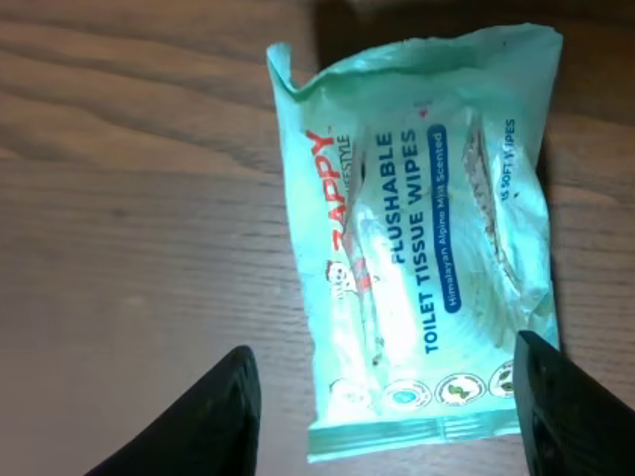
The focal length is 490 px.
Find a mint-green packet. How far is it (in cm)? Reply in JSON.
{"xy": [411, 127], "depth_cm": 11.6}
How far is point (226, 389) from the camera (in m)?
0.078
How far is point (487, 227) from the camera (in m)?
0.124
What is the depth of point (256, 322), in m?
0.178
